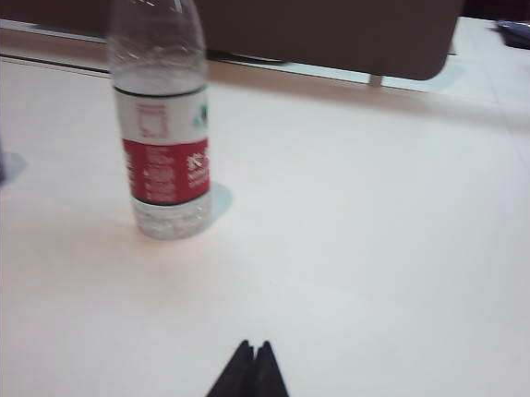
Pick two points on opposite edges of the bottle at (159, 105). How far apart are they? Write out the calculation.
Real size: about 6.2 cm
Opposite edges: (117, 110), (206, 101)
Size in the image = sqrt((206 - 117)^2 + (110 - 101)^2) = 89 px
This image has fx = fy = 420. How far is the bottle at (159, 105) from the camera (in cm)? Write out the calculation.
Distance = focal length * real size / size in the image = 420 * 6.2 / 89 = 29.3 cm
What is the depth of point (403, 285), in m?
0.328
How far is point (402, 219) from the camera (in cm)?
40.1
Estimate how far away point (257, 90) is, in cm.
64.7
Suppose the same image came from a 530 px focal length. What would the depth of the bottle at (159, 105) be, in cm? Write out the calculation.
Distance = focal length * real size / size in the image = 530 * 6.2 / 89 = 36.9 cm
